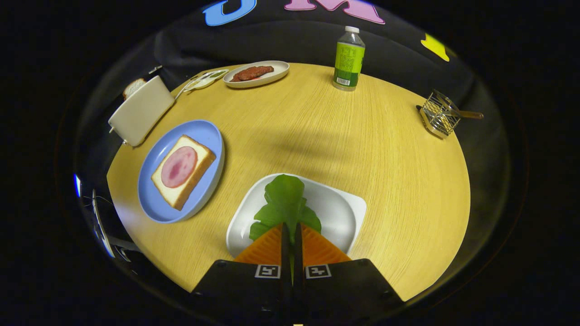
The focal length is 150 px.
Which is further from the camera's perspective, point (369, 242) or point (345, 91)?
point (345, 91)

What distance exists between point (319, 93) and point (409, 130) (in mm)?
225

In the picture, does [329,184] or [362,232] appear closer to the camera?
[362,232]

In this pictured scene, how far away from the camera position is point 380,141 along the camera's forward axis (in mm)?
223

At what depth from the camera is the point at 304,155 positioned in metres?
0.216

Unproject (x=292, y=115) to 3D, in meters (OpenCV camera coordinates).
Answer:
(-0.002, -0.116, 0.262)

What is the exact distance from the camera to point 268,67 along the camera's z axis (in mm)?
369

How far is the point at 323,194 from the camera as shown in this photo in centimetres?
17.8

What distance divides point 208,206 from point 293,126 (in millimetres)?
201

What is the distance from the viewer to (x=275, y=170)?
0.207 metres

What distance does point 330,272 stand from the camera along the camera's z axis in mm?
61

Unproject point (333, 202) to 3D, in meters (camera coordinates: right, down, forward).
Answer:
(0.048, 0.046, 0.173)

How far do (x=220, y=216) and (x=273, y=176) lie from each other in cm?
9.9

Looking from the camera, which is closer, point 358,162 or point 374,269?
point 374,269

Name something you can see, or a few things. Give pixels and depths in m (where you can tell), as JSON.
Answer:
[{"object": "round wooden worktop", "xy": [362, 149], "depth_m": 0.216}, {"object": "cream toaster", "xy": [141, 111]}, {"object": "leafy greens", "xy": [284, 199]}, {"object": "blue plate", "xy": [206, 136], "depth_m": 0.230}, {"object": "wire rack", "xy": [438, 114]}, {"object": "small flat dish", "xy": [206, 80], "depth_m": 0.382}]

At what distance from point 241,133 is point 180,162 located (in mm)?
122

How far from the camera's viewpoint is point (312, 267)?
0.220 feet

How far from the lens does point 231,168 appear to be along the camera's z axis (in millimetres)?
213
